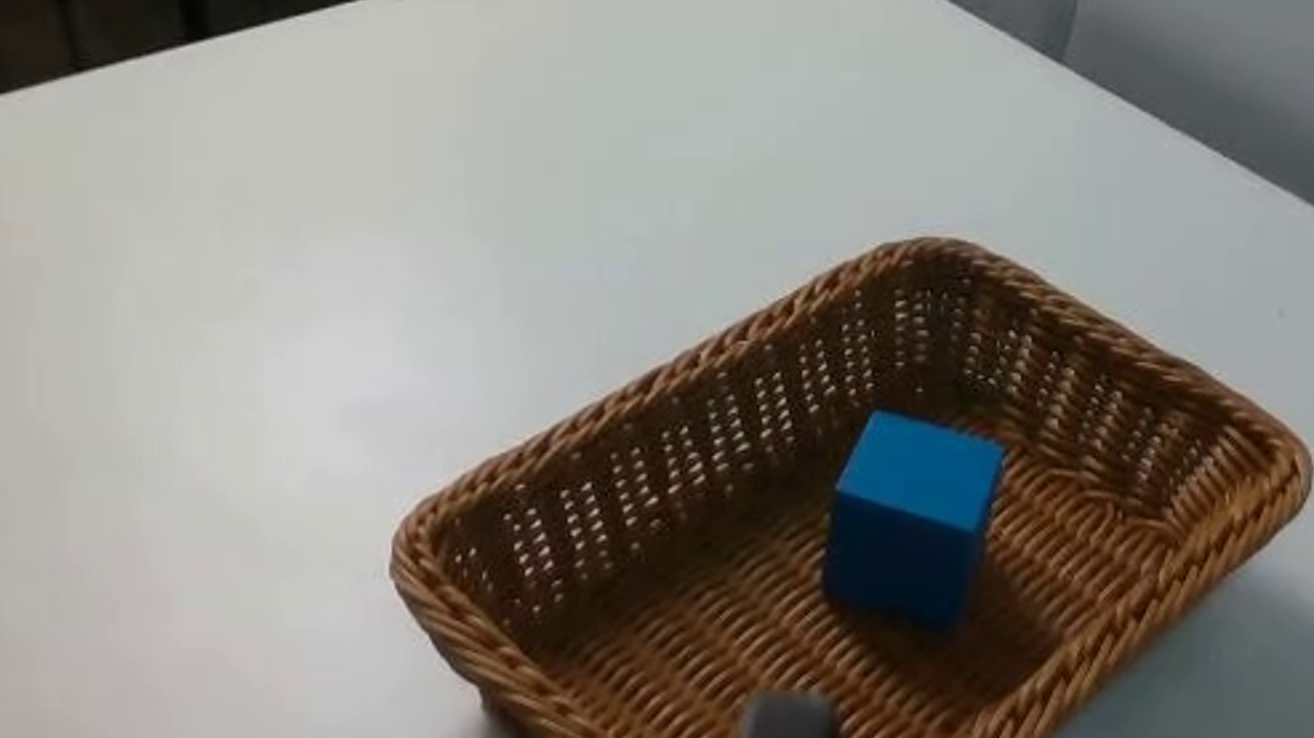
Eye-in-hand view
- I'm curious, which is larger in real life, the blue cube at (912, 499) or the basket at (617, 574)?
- the basket
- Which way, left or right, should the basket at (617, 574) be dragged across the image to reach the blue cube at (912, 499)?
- right
